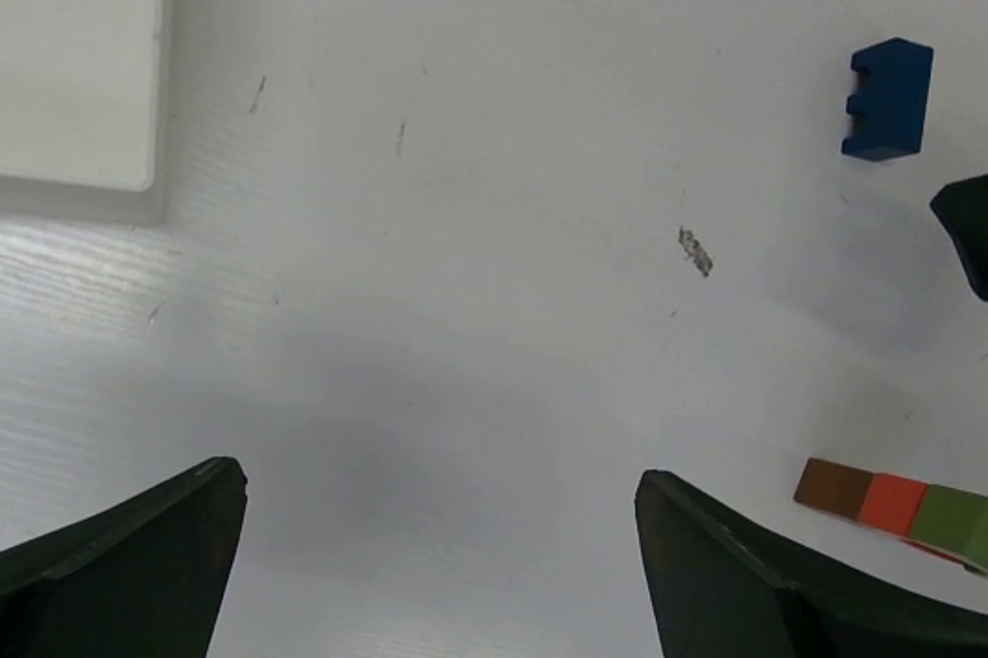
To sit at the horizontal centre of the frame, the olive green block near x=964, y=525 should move left.
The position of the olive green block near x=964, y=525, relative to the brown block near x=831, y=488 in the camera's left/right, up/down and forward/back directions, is 2 cm right, 1 cm down and 9 cm back.
